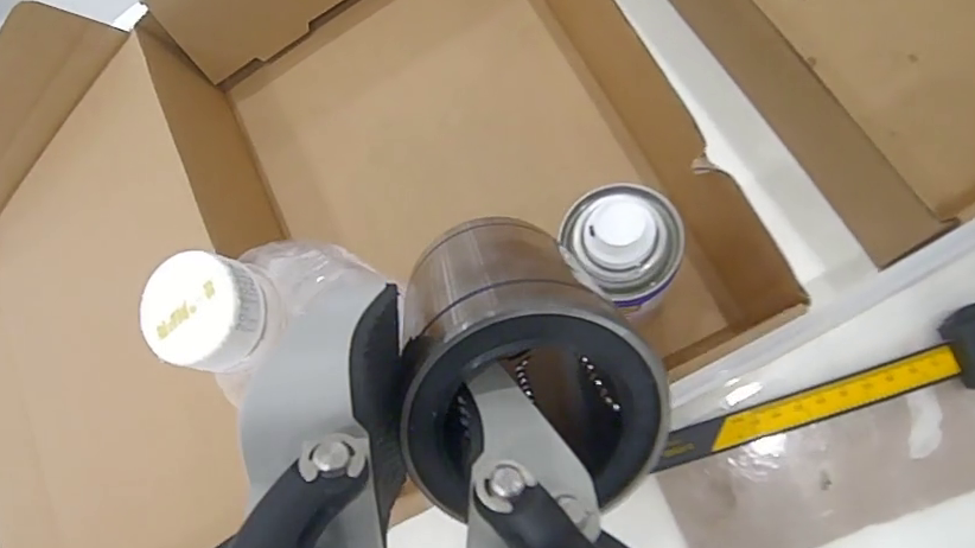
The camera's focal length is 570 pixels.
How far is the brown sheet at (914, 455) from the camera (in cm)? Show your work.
Actual size ≈ 4.9 cm
Edges: (894, 400), (933, 505)
Size in pixels = √((933 - 894)² + (505 - 400)²) = 112 px
Distance from the camera = focal length × actual size / size in pixels = 570 × 4.9 / 112 = 24.9 cm
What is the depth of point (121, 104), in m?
0.325
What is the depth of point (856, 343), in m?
0.257
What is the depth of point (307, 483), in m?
0.091
